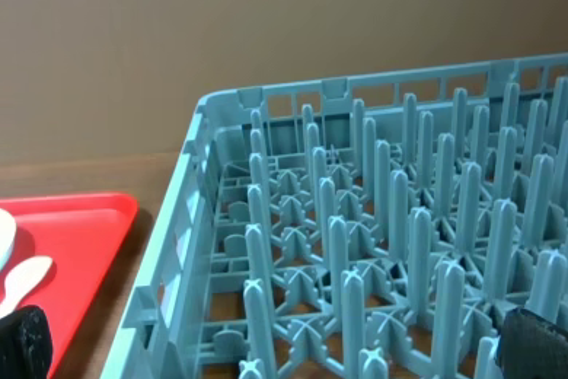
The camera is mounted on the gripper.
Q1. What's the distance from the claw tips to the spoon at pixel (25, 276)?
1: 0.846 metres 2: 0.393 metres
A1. 2

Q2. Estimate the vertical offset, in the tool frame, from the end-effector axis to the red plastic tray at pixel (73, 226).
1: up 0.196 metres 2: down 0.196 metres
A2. 2

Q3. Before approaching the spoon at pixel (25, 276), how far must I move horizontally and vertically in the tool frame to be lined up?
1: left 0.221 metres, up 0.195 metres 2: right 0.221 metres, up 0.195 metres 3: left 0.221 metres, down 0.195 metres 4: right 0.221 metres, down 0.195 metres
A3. 3

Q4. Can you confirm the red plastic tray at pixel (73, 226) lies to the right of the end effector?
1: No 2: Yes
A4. 1

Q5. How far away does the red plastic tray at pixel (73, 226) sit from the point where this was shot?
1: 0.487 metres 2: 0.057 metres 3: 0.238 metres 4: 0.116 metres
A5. 1

